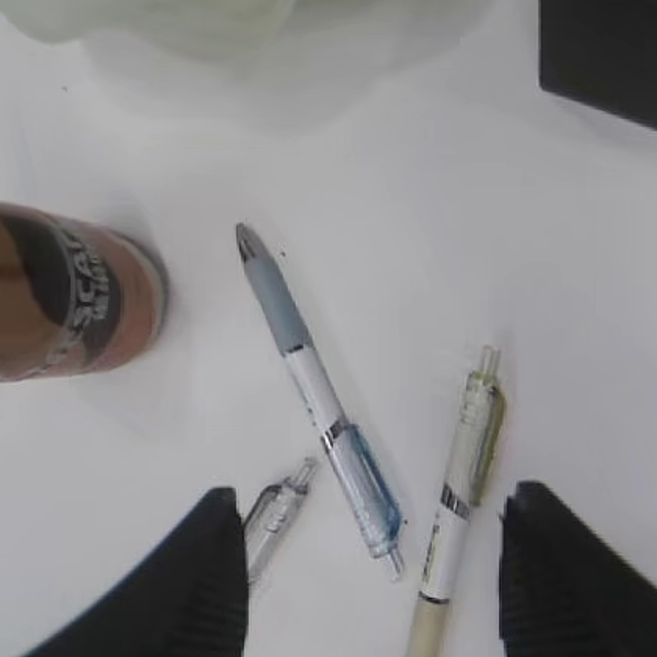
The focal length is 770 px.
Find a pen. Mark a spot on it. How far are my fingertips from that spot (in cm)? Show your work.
Where the fingertips would meet: at (368, 506), depth ≈ 12.1 cm
Pen: at (369, 499), depth ≈ 28.8 cm
Forward = object depth − fingertip depth = 28.8 − 12.1 = 16.7 cm
Right of the fingertips ≈ -0.1 cm
Down from the fingertips ≈ 3.3 cm
Total distance = √(forward² + right² + down²) = √(16.7² + (-0.1)² + 3.3²) = 17.0 cm
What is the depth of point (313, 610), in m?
0.30
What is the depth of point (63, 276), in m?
0.25
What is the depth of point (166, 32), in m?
0.27
